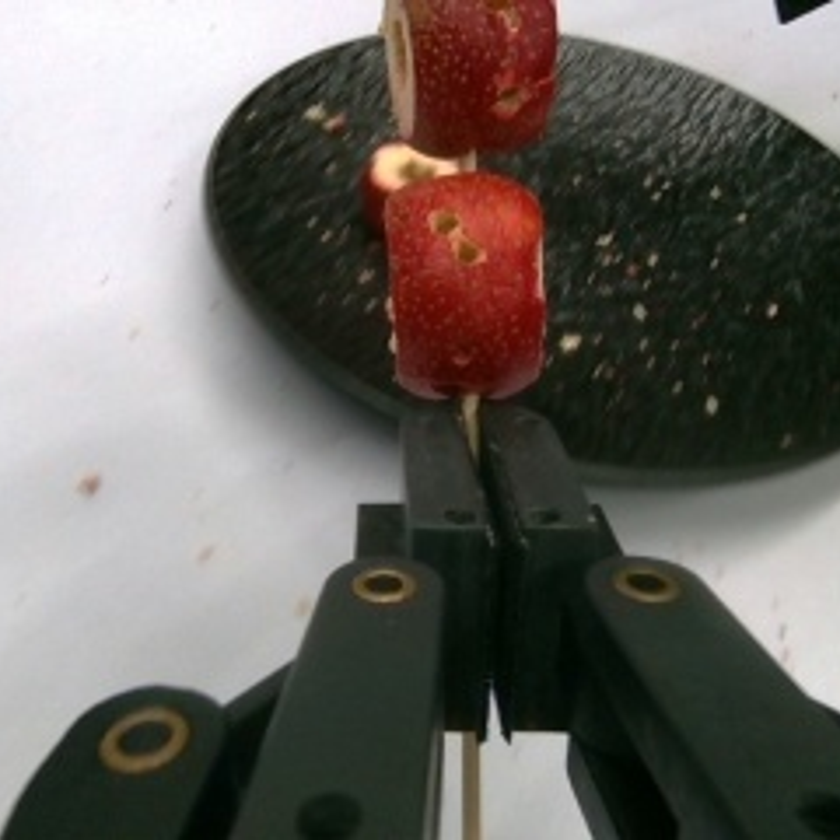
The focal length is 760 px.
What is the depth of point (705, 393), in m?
0.189
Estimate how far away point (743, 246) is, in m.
0.235
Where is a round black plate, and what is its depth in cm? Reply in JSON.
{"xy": [740, 306], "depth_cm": 21.7}
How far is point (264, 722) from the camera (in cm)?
6.7
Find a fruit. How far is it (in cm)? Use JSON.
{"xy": [467, 306], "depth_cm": 8.1}
